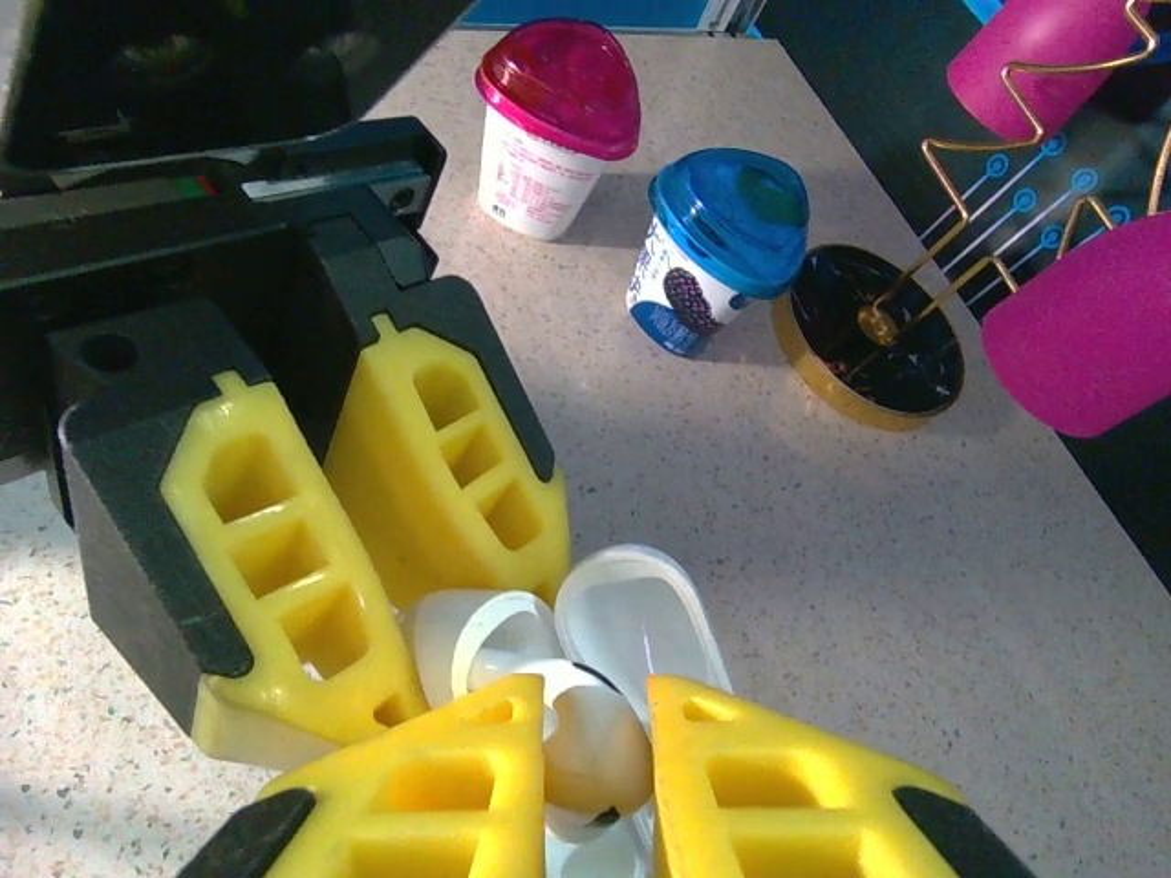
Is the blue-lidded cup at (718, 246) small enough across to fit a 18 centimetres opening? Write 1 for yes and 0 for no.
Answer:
1
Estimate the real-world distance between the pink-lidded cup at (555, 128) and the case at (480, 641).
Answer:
36.0 centimetres.
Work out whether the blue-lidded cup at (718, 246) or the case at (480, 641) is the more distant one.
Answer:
The blue-lidded cup.
